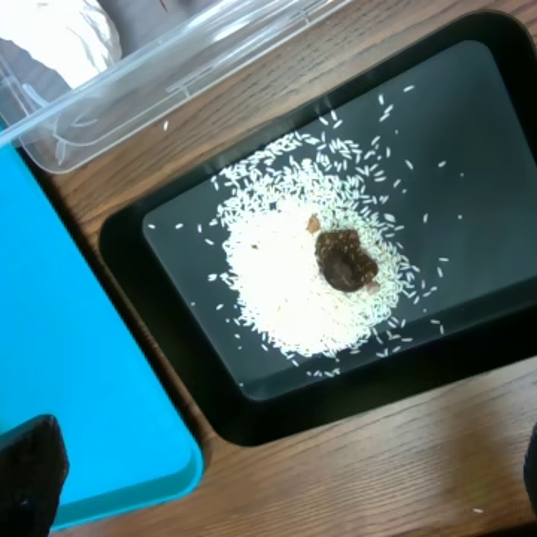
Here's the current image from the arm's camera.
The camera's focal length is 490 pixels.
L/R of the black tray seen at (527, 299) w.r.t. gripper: right
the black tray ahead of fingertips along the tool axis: 20.1 cm
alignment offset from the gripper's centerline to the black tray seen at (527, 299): right 14.9 cm, down 7.6 cm
